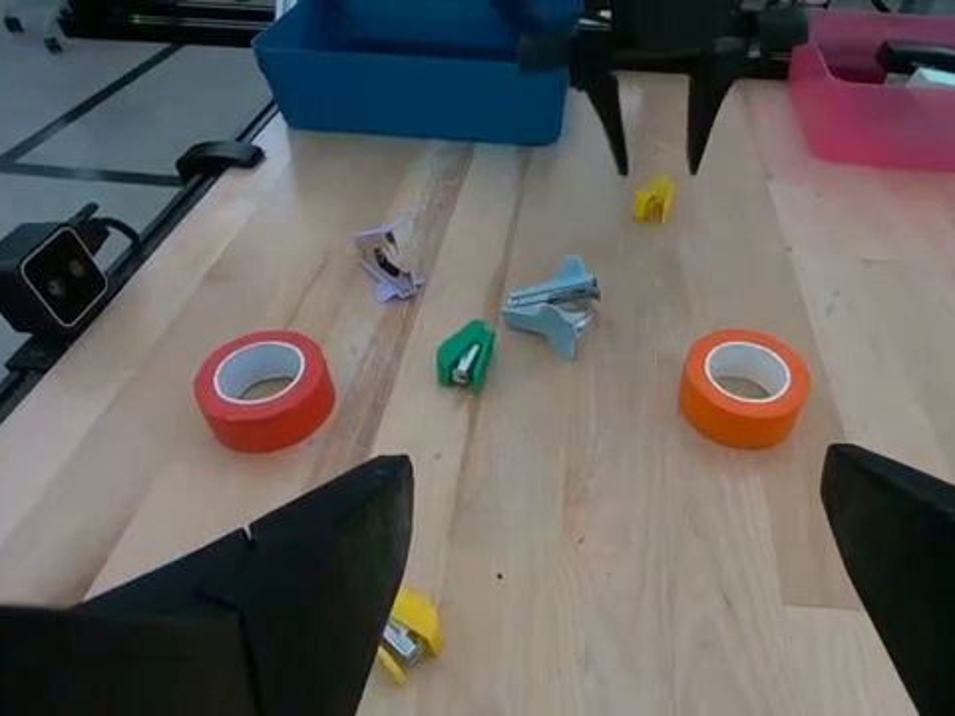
Q: Which way does the orange tape at (741, 420) travel if it's shoved inward, toward the photo's middle, left or right?
A: left
Q: For a person facing the camera, which one is on their left, the orange tape at (741, 420) or the light blue staple remover at (546, 309)?
A: the orange tape
Q: Which is safer from a crop that removes the bottom part of the photo, the orange tape at (741, 420) or the light blue staple remover at (546, 309)?
A: the light blue staple remover
